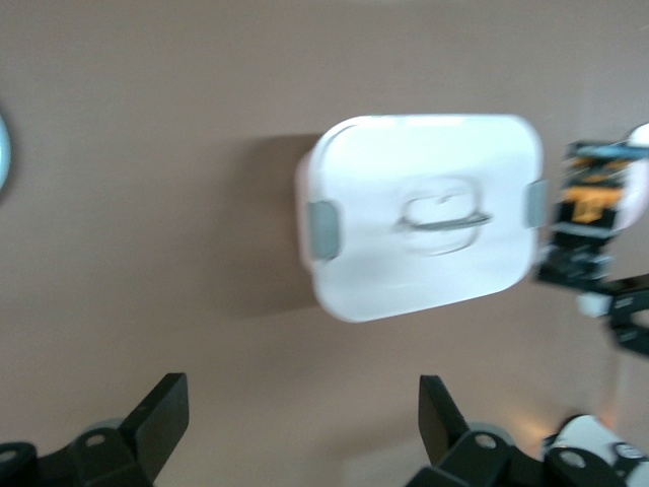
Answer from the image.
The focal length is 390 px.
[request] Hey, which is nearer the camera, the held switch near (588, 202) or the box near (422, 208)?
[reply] The held switch.
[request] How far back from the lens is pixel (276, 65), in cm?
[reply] 52.9 centimetres.
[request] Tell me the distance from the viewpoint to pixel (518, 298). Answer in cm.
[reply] 77.4 centimetres.
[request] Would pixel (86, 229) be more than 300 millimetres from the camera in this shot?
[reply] Yep.
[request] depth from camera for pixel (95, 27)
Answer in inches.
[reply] 17.7 inches.
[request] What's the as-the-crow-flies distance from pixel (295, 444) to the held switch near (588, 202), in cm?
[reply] 59.6 centimetres.
